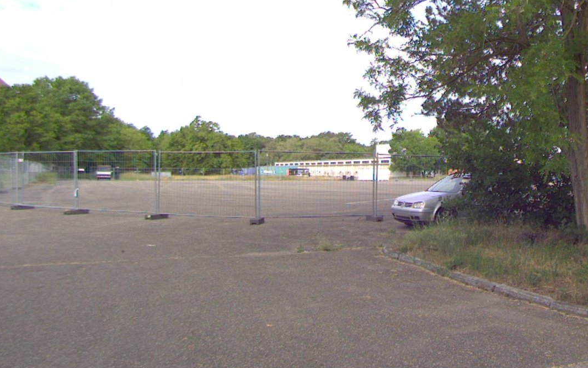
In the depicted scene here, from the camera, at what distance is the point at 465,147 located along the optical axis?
1029 cm

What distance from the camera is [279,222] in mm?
14508

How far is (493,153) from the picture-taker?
31.9 feet

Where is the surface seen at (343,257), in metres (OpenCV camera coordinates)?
(0.86, 1.18, 9.22)

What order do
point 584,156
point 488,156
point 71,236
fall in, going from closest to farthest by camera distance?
point 584,156
point 488,156
point 71,236

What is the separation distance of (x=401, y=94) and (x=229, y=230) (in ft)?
16.1

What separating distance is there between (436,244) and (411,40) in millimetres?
3617

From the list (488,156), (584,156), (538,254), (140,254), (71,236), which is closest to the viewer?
(538,254)

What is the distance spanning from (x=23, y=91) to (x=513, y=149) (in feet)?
241

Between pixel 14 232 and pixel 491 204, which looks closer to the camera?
pixel 491 204

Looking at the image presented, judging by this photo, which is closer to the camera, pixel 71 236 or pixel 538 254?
pixel 538 254

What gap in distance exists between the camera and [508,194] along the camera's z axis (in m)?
10.7

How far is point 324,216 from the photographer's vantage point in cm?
1569

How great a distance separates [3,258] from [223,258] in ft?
10.7

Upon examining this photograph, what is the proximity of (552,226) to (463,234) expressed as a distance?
165 centimetres

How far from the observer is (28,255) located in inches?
385

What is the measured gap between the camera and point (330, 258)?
9153 millimetres

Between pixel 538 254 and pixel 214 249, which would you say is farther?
pixel 214 249

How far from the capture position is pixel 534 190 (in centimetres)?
1009

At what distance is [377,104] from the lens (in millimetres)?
11933

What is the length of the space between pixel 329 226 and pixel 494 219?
171 inches

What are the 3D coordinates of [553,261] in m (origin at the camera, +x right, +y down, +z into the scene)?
(3.61, 1.05, 7.12)

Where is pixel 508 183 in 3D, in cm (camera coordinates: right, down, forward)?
(479, 0, 1155)
